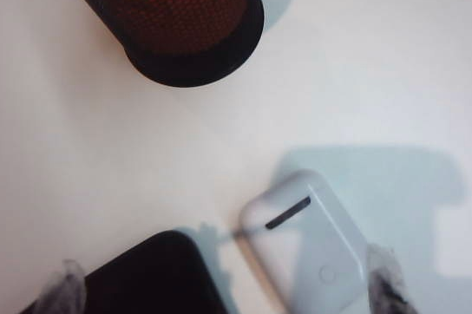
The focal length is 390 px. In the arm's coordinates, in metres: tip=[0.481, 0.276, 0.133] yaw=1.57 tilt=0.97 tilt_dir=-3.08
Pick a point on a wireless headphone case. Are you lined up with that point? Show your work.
Wireless headphone case: at (306, 243)
Going straight down, the gripper lands at: (259, 289)
Error right in the picture ~ 0.021 m
Error up in the picture ~ 0.017 m
Picture right, in the arm's axes = (cos(yaw), sin(yaw)) = (cos(1.57), sin(1.57)) = (0.001, 1.000)
Picture up, in the arm's axes = (-sin(yaw), cos(yaw)) = (-1.000, 0.001)
Move = error right * picture right + error up * picture up = 0.021 * (0.001, 1.000) + 0.017 * (-1.000, 0.001) = (-0.017, 0.021) m
Goal = tip + move = (0.481, 0.276) + (-0.017, 0.021) = (0.464, 0.297) m
Length of the move = sqrt((-0.017)**2 + 0.021**2) = 0.027 m
Lined up (within 0.02 m)? 0.027 >= 0.02, so no
